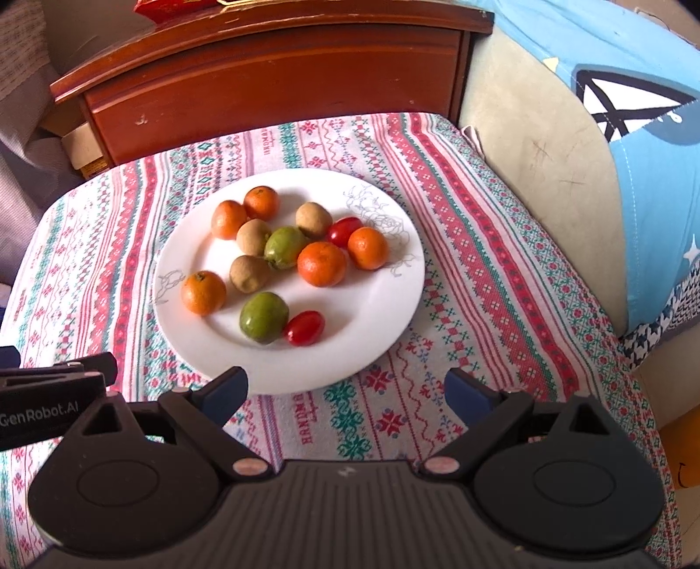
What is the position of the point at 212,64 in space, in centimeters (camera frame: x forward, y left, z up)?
(25.1, 13.5, 23.5)

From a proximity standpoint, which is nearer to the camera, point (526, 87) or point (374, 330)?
point (374, 330)

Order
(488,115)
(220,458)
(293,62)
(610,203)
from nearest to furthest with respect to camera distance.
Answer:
1. (220,458)
2. (610,203)
3. (293,62)
4. (488,115)

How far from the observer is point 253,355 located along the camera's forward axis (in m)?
0.20

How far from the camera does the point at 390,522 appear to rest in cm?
4.2

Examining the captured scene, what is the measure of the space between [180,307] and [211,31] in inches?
10.10

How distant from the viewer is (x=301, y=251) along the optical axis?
22.8cm

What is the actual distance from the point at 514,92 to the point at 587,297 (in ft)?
0.71

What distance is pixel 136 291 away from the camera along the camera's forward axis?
0.23 m

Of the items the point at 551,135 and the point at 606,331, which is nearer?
the point at 606,331

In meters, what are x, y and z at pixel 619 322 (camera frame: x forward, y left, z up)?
(0.201, -0.230, -0.023)

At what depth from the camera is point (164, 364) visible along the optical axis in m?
0.20

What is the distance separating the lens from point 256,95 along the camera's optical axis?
0.30 metres

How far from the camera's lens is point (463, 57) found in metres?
0.29

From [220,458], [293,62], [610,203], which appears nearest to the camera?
[220,458]

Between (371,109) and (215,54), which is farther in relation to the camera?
(371,109)

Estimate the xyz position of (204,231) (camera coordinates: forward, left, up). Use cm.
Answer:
(25.5, 11.9, 5.4)

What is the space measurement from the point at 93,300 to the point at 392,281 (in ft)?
0.84

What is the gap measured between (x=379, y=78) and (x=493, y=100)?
13.1 centimetres

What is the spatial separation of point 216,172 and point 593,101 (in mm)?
358

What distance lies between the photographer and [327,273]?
21.4 centimetres

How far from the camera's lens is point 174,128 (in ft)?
0.98

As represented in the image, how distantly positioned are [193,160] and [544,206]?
0.37 metres
